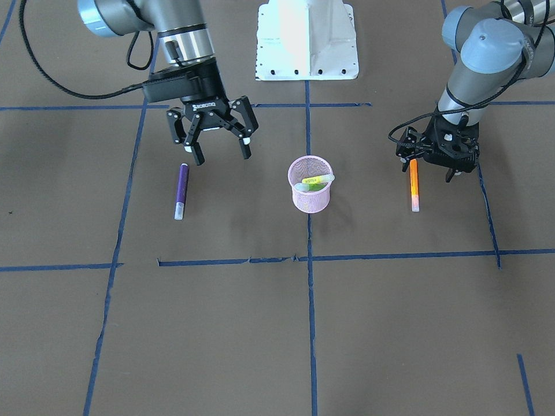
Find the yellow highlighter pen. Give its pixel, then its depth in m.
(316, 179), 0.834 m
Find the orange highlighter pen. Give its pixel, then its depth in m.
(413, 163), 0.930 m
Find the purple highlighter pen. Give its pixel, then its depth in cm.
(182, 184), 88.2 cm
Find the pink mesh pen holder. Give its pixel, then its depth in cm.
(303, 167), 85.9 cm
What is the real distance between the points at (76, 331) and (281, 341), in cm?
38.9
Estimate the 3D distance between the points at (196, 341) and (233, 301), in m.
0.098
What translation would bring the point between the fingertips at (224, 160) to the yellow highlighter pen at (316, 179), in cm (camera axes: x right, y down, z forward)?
15.9, 2.6, 11.6
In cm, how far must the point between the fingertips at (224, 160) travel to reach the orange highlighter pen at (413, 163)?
43.6
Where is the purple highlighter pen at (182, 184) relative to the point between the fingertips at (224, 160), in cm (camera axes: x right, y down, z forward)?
-13.8, 3.1, 16.4
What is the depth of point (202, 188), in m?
0.889
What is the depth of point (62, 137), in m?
0.924
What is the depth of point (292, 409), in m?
0.719
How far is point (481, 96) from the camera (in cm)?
60.5
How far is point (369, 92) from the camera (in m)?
1.019
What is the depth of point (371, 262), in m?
0.836
